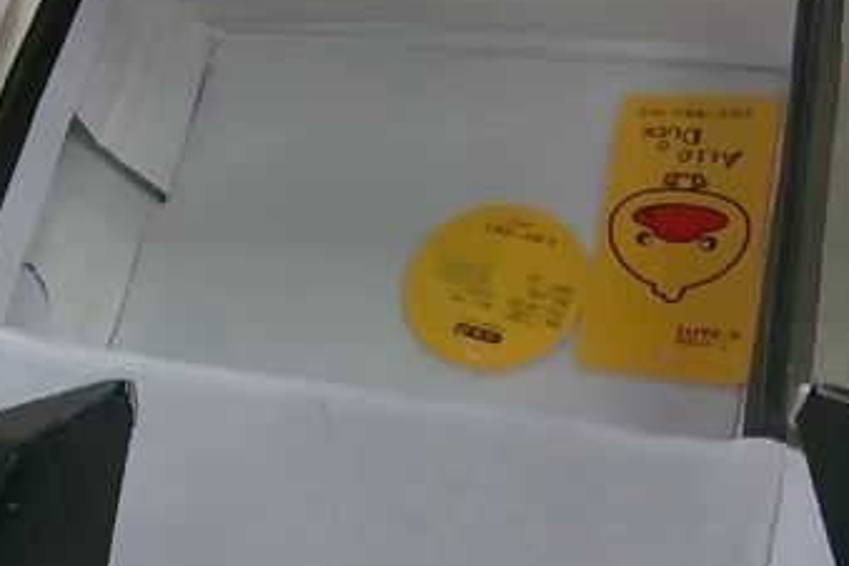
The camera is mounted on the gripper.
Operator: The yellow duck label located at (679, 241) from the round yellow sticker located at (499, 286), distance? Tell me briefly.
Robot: I'd say 0.043 meters.
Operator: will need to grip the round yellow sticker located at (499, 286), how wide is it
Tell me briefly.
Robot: 0.044 meters wide.
